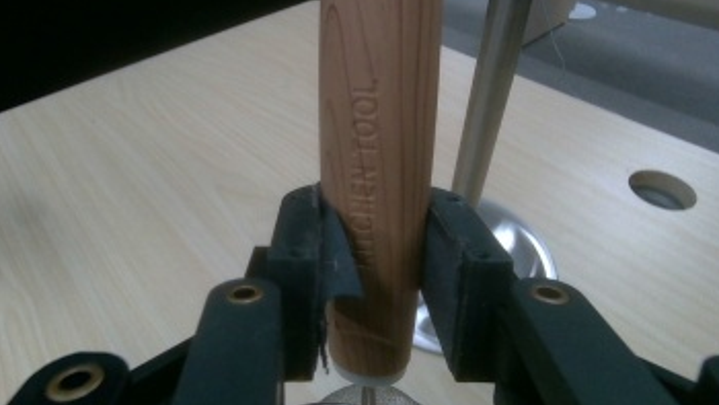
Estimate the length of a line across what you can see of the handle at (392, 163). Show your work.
Actual size ≈ 2.1 cm
Opposite edges: (322, 161), (431, 165)
Size in the image = √((431 − 322)² + (165 − 161)²) = 109 px
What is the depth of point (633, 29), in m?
2.02
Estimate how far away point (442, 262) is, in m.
0.08
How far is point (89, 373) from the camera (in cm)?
6.1
